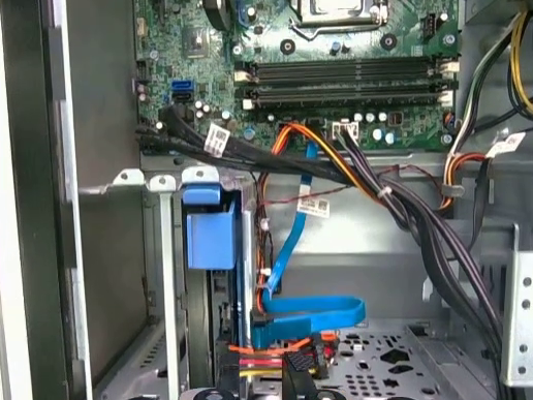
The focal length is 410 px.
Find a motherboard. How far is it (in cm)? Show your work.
Position in the image: (336, 45)
Edge pixels: (137, 54), (458, 54)
Apparent size = 458 - 137 = 321 px
Physical size ~ 24.4 cm
Depth = focal length * physical size / apparent size = 410 * 24.4 / 321 = 31.2 cm
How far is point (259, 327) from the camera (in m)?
0.17
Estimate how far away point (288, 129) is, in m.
0.29
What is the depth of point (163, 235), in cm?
19.6
